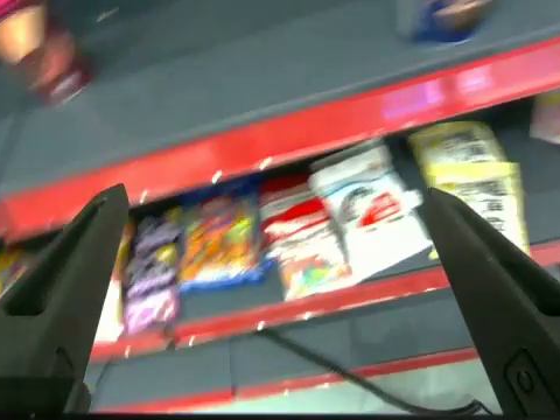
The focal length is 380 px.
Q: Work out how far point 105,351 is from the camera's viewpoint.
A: 725 mm
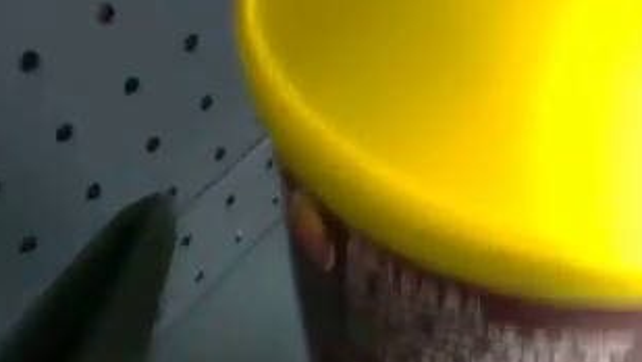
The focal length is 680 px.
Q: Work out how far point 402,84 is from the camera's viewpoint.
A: 70 mm
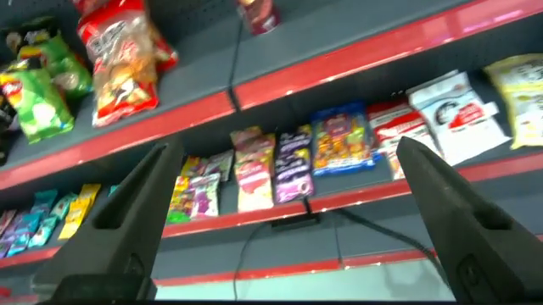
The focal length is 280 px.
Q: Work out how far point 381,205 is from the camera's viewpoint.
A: 1072 mm
